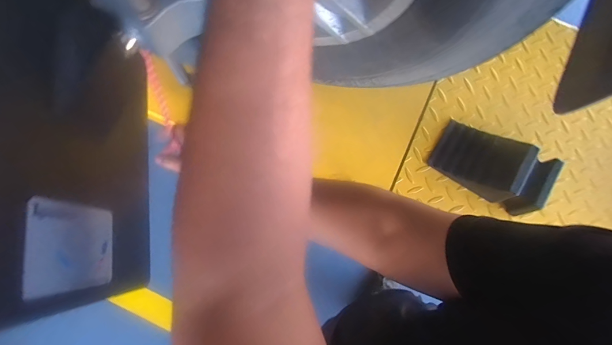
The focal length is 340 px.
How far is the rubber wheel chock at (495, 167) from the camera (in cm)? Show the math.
Opposite edges: (440, 133), (549, 195)
Real size ~ 20.3 cm
Size in pixels = sqrt((549 - 440)**2 + (195 - 133)**2) = 125 px
Depth = focal length * real size / size in pixels = 340 * 20.3 / 125 = 55.2 cm
